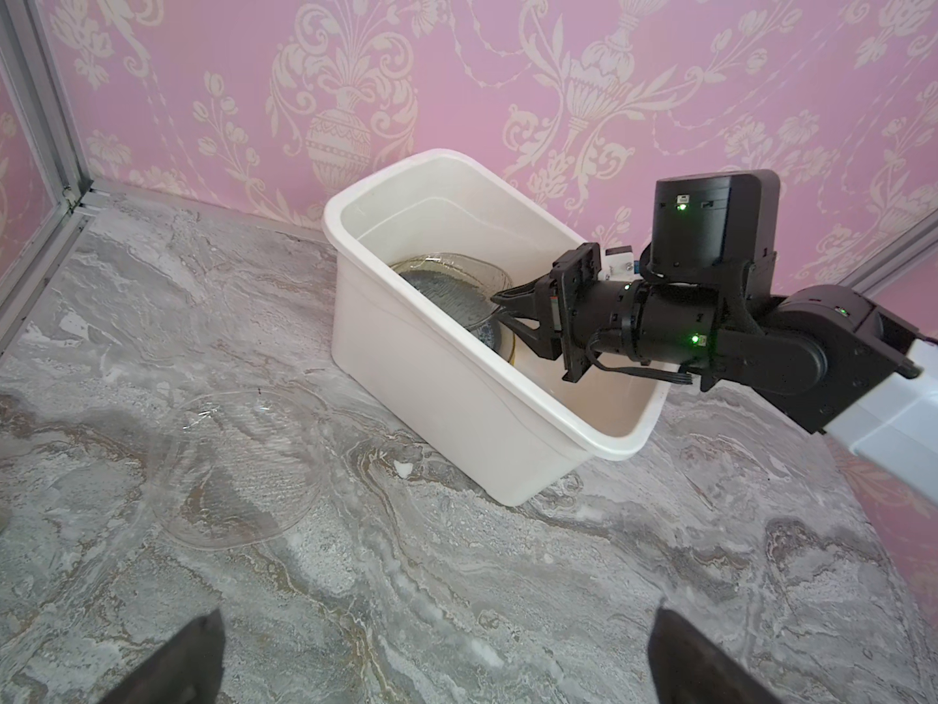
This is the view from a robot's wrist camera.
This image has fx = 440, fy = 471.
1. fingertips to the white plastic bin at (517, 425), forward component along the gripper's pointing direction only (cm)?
about 26.2 centimetres
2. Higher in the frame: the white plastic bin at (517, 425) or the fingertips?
the white plastic bin at (517, 425)
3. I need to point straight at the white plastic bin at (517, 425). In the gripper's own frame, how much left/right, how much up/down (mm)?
74 millimetres to the right and 113 millimetres down
